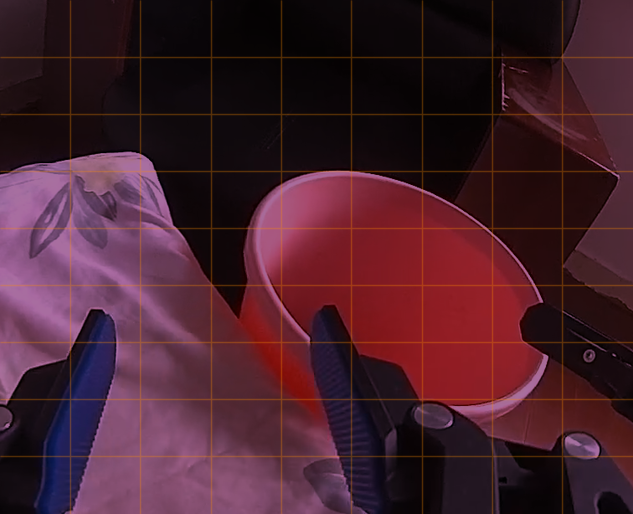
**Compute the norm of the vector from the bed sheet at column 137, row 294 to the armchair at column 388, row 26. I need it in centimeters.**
89.0 centimeters.

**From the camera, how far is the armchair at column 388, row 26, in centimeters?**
98.4 centimeters.

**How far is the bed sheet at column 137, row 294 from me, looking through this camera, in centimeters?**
29.1 centimeters.

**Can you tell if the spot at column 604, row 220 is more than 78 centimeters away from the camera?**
Yep.

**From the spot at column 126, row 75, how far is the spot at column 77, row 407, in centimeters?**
78.7 centimeters.

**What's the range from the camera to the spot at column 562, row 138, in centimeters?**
57.3 centimeters.

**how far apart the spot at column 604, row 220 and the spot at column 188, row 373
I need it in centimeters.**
138.4 centimeters.

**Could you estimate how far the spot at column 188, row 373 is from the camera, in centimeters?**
26.4 centimeters.

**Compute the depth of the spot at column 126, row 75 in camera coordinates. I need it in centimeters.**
75.2 centimeters.

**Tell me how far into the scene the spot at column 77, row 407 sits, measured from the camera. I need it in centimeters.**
8.1 centimeters.

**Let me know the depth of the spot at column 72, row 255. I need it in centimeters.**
29.6 centimeters.

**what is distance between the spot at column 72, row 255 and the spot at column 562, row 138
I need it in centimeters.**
55.3 centimeters.

